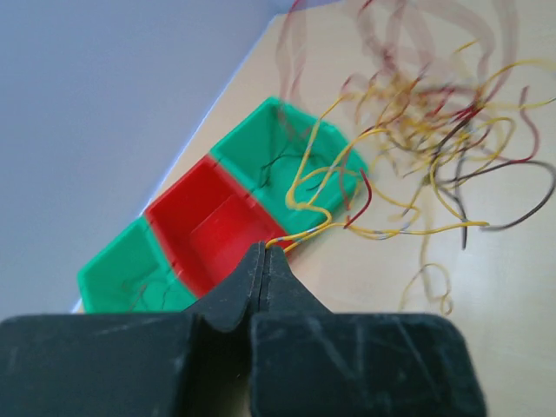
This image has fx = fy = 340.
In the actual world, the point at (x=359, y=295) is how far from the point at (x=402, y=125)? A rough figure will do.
23 cm.
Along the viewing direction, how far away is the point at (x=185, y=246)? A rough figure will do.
46 cm.
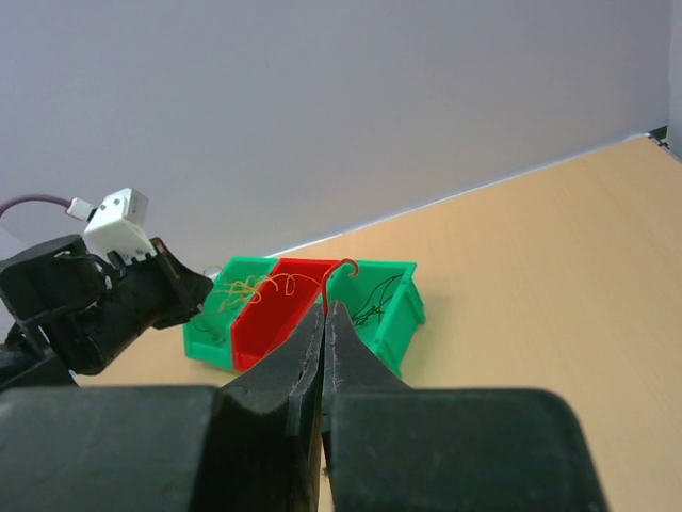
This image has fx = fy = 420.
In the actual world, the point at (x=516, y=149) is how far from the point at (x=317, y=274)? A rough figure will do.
38 cm.
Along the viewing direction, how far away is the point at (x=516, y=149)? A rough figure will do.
68 cm.
